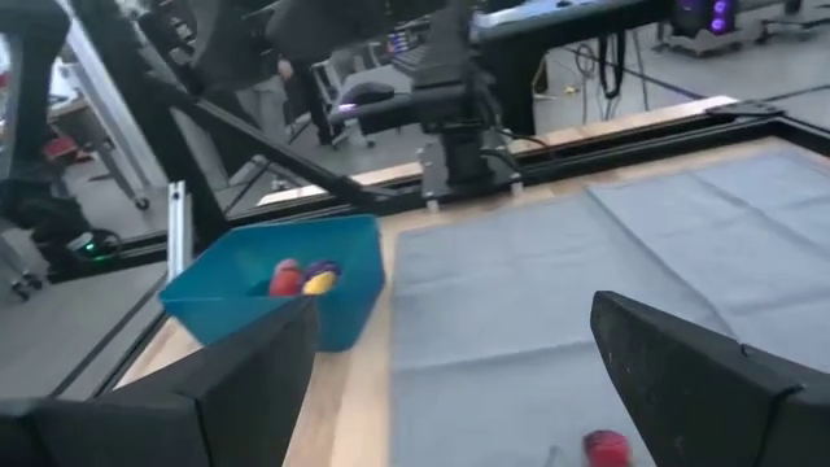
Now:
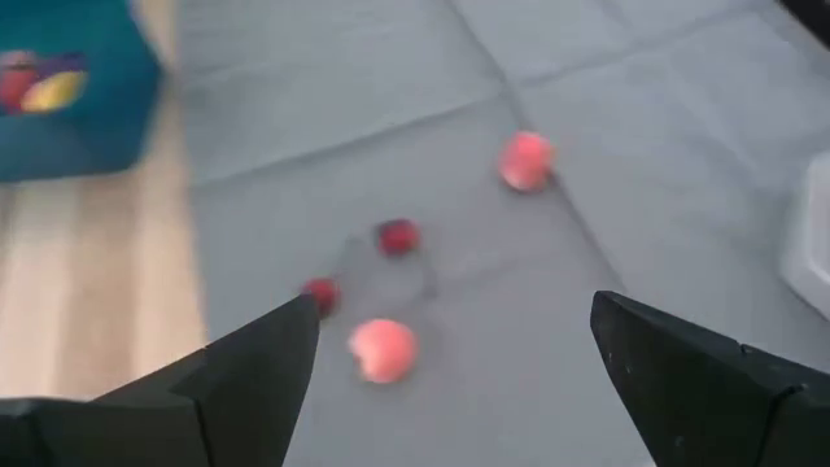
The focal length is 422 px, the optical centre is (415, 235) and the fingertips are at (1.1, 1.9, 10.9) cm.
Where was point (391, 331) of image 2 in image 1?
out of view
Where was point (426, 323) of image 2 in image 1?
out of view
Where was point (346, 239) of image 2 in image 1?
[550, 447]
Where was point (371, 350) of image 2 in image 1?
out of view
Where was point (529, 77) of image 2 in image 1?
[733, 305]
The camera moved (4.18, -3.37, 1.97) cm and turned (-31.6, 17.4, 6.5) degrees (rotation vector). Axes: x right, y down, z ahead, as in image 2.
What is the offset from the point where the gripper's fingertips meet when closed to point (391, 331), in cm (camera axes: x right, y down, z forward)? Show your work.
In image 1: out of view, so can't triangulate
Estimated depth ≈ 20.9 cm
Right of the camera = (x - centre x) × depth / focal length = (391 - 415) × 20.9 / 422 = -1.2 cm
Down from the camera = (y - centre y) × depth / focal length = (331 - 235) × 20.9 / 422 = 4.8 cm
Offset = (right, down, depth) - fingertips = (-1.2, 4.8, 20.9) - (1.1, 1.9, 10.9) = (-2.3, 2.9, 10.0) cm
Between the fingers? no
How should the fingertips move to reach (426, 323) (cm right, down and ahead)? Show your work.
In image 1: out of view, so can't triangulate
Estimated depth ≈ 23.3 cm
Right of the camera = (x - centre x) × depth / focal length = (426 - 415) × 23.3 / 422 = 0.6 cm
Down from the camera = (y - centre y) × depth / focal length = (323 - 235) × 23.3 / 422 = 4.9 cm
Offset = (right, down, depth) - fingertips = (0.6, 4.9, 23.3) - (1.1, 1.9, 10.9) = (-0.5, 3.0, 12.4) cm
Between the fingers? no
